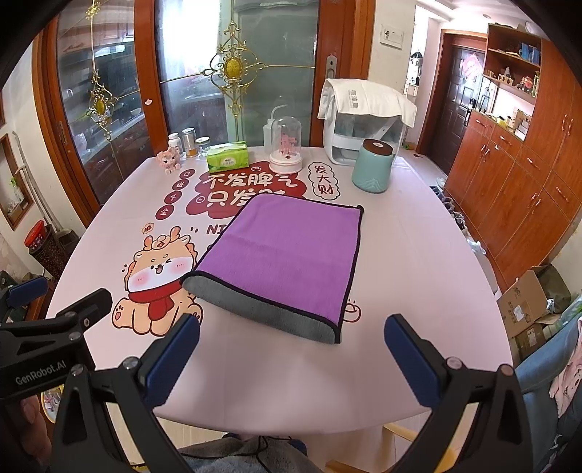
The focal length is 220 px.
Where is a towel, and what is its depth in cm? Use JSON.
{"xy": [287, 254], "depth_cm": 44.2}
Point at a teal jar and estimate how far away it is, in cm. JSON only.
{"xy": [372, 167], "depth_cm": 55.1}
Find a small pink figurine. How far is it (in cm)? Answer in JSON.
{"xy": [167, 160], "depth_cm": 64.1}
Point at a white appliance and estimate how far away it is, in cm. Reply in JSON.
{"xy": [363, 127], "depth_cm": 61.4}
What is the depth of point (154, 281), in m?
0.388
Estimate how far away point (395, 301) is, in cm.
37.9
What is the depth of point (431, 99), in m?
2.111
